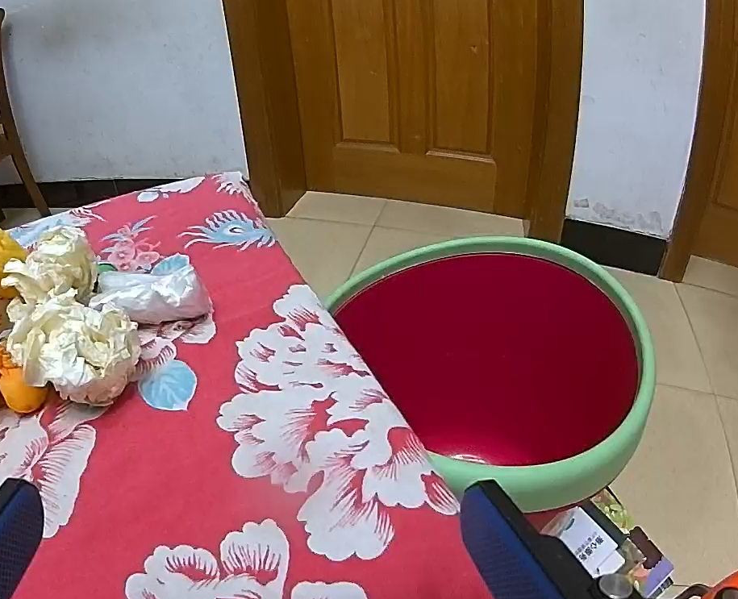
Operator: How far does point column 318, row 591 sit from point column 46, row 594, in m? Round it. Format: JSON
Robot: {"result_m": 0.11}
Operator: Point column 235, row 469 farther than point column 46, row 594 by, in m? Round it. Format: JSON
Robot: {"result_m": 0.06}
Operator: dist point column 58, row 469 to point column 581, row 269, in m? Round it. Format: JSON
Robot: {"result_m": 0.38}
Operator: Of point column 318, row 591 and point column 581, row 269, which sits deeper in the scene? Format: JSON
Robot: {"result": "point column 581, row 269"}
Operator: What's the depth of point column 473, row 381 in this frame, in m? Round it. Format: JSON
Robot: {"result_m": 0.48}
Operator: Give the depth of point column 58, row 469 relative to the camera. Use m. Round it. Format: JSON
Robot: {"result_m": 0.19}
Operator: What's the distance to point column 335, row 227 from the camera position, in m? Round it. Format: JSON
Robot: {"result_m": 1.54}
